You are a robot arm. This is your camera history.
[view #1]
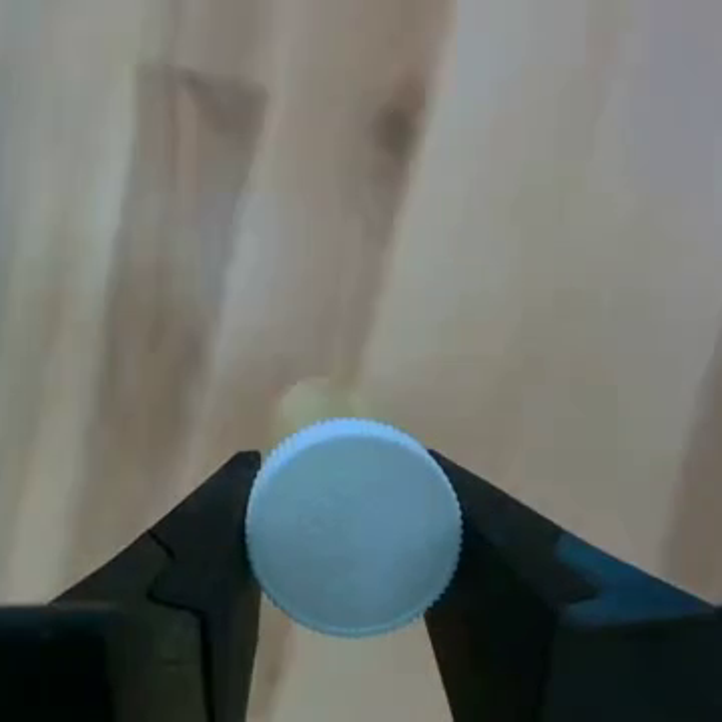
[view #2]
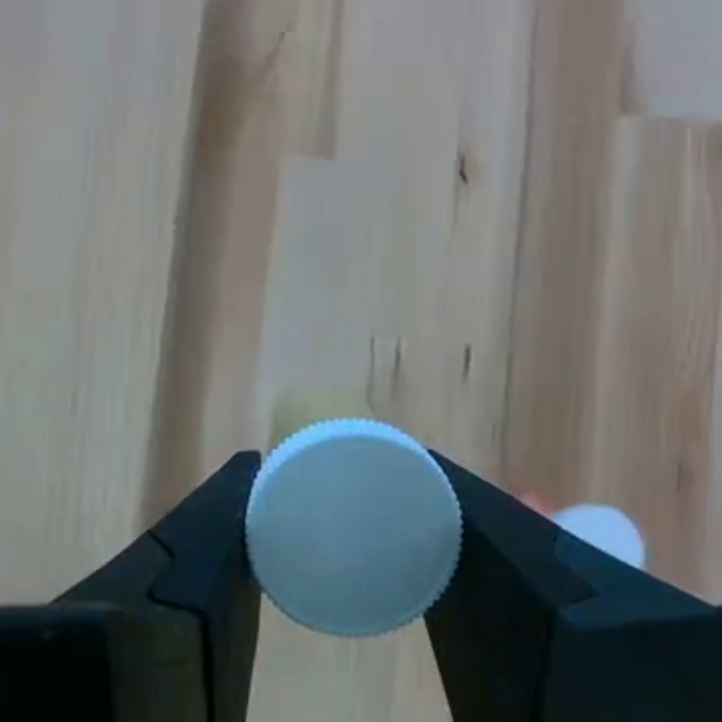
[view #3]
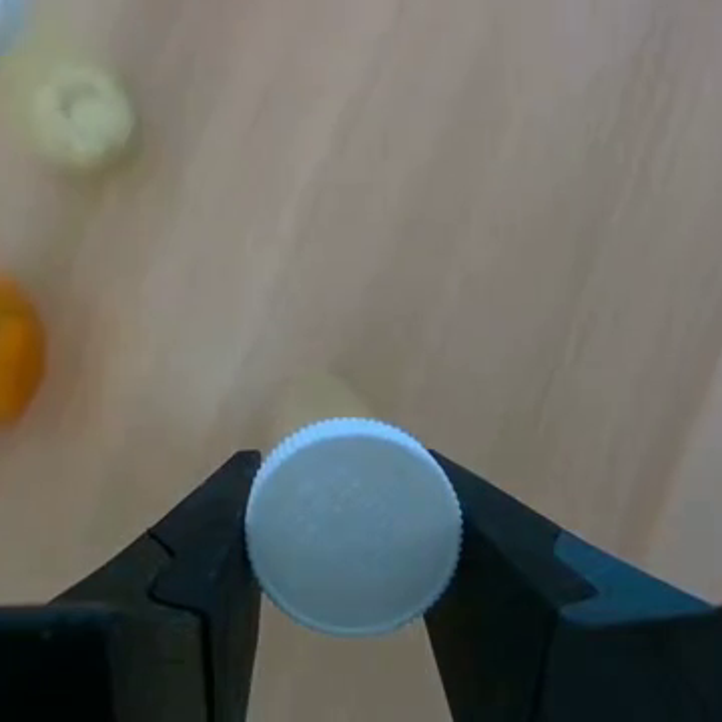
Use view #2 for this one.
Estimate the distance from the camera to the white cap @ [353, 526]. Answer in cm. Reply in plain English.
The camera is separated from the white cap @ [353, 526] by 7.9 centimetres.
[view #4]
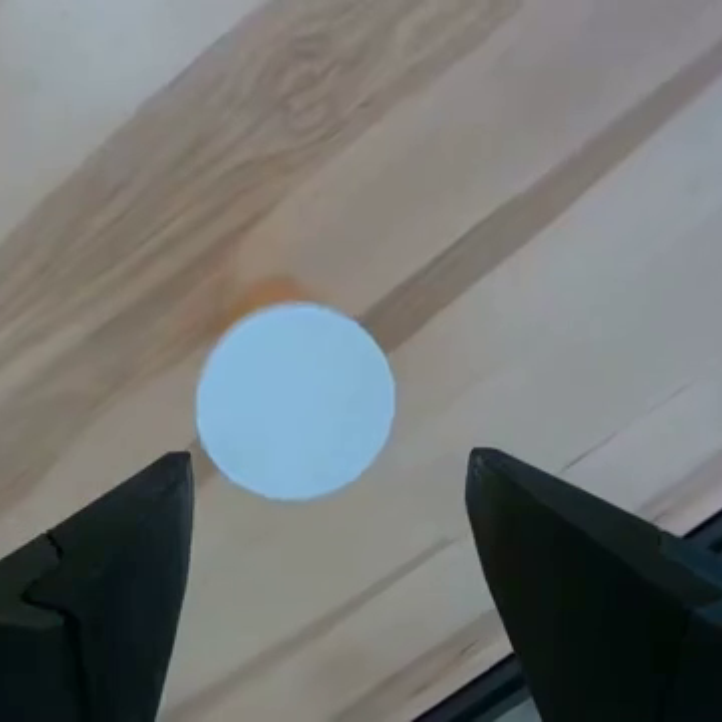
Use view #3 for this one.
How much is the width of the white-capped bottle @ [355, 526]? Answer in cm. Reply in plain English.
In reality, the white-capped bottle @ [355, 526] is 2.7 centimetres wide.
